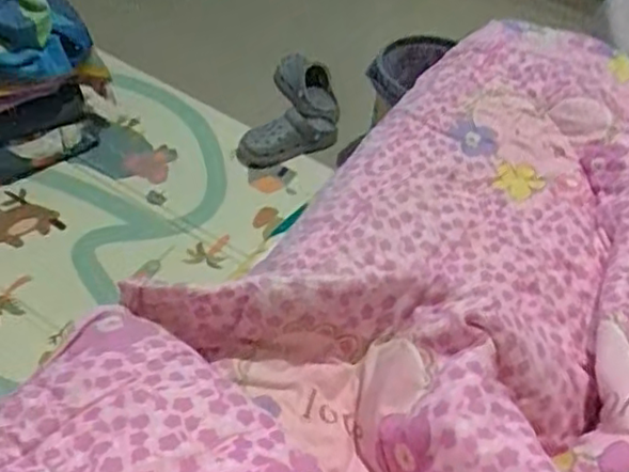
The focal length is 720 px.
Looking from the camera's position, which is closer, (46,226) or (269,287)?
(269,287)

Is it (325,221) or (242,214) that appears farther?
(242,214)

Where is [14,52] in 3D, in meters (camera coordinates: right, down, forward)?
(-0.564, -0.345, 1.339)

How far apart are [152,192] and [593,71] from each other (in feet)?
2.908

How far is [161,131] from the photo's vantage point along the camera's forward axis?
5.436 feet

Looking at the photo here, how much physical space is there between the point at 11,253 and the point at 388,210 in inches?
34.15

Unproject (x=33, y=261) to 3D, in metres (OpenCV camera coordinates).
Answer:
(-0.538, 0.048, 1.365)

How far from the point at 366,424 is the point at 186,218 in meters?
0.957

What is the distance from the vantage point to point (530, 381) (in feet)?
2.059

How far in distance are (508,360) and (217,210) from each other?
0.990m

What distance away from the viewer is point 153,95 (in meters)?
1.657

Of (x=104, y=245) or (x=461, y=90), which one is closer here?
(x=461, y=90)

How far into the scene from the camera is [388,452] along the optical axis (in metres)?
0.591

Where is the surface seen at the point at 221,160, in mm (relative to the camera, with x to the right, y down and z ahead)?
(-212, -171, 1642)

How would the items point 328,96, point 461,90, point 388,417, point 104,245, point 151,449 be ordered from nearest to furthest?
point 151,449, point 388,417, point 461,90, point 104,245, point 328,96

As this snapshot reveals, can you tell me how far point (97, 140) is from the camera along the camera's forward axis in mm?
1565

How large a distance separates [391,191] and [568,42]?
439 millimetres

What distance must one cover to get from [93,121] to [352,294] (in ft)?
3.595

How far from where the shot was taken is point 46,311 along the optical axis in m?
1.351

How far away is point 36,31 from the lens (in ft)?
4.433

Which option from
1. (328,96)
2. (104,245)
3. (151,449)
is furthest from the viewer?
(328,96)

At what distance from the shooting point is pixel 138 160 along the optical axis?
1.556 meters

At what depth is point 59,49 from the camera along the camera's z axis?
1.421 metres
